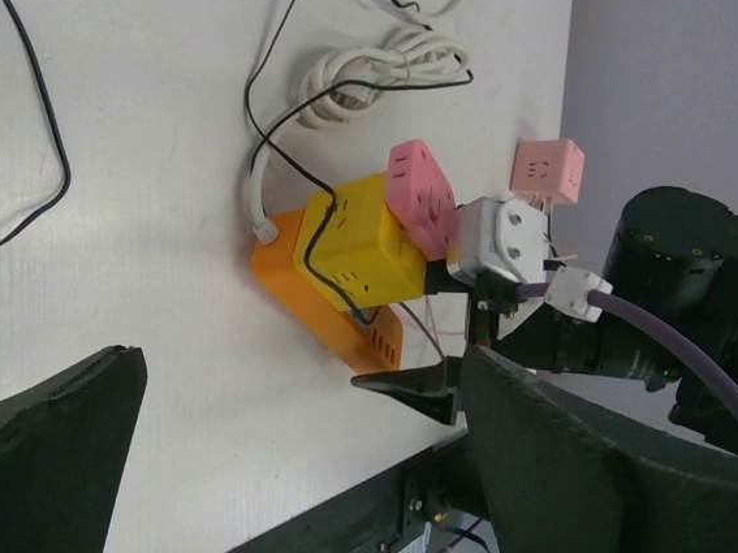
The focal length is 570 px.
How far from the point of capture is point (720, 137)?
721mm

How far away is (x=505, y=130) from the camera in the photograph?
0.63m

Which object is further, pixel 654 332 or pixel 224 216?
pixel 224 216

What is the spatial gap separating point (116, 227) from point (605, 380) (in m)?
0.72

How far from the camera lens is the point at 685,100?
2.409 ft

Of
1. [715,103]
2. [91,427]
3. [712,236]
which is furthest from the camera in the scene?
[715,103]

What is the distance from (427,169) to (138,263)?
0.543 feet

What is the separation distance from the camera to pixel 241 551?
39.0 cm

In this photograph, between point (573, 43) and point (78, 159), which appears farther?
point (573, 43)

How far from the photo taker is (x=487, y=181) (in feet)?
2.00

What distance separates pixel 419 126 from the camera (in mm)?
505

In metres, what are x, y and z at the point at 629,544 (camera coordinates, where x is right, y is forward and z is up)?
(0.033, 0.076, -0.034)

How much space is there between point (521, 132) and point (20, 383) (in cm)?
56.2

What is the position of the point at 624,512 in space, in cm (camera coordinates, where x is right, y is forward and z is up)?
(3.3, 7.7, -3.0)

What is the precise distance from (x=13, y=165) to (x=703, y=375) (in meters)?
0.33

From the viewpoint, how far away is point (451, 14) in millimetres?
522

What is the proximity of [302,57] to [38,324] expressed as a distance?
242 mm

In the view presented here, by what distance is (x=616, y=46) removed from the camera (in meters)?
0.77

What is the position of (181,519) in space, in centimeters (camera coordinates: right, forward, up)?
(-11.6, 34.3, -15.1)

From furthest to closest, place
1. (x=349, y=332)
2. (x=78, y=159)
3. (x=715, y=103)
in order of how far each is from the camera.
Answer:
(x=715, y=103)
(x=349, y=332)
(x=78, y=159)

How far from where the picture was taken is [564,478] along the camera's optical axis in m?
0.09

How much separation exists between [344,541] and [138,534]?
0.720 ft

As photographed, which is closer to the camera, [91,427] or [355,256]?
[91,427]
